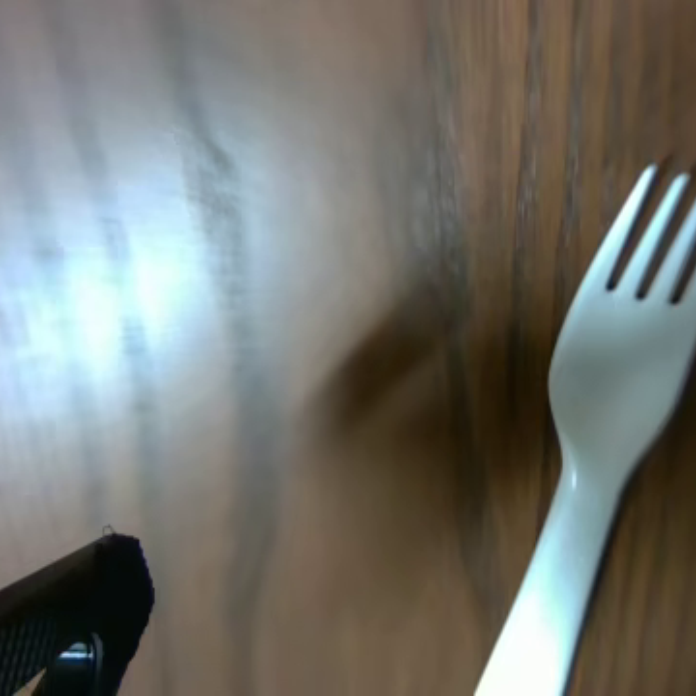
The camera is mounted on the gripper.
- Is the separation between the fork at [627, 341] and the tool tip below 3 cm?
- no
